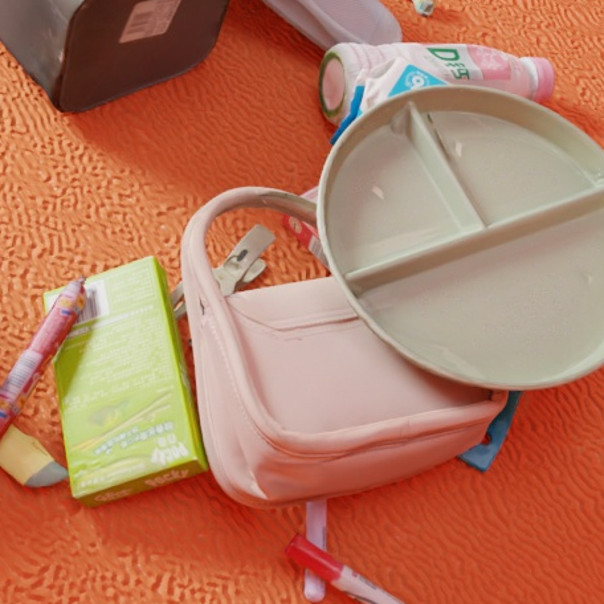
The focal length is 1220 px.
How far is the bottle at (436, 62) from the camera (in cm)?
100.5
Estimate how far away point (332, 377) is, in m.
0.764
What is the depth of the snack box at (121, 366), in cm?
80.3
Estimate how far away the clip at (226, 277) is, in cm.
87.7
